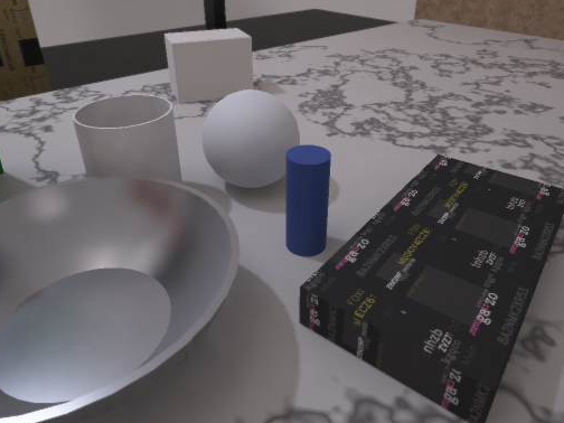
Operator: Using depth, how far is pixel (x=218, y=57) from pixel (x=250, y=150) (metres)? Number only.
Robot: 0.190
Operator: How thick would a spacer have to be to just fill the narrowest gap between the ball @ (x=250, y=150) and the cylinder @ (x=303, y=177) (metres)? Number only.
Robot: 0.031
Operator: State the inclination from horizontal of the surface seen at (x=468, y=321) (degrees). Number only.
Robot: 0
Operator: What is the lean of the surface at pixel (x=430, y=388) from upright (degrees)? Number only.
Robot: 0
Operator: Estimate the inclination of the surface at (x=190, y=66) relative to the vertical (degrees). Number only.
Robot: 0
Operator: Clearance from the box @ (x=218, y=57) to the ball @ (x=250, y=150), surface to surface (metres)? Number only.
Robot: 0.132
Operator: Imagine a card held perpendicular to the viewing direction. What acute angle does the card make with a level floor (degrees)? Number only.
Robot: 56
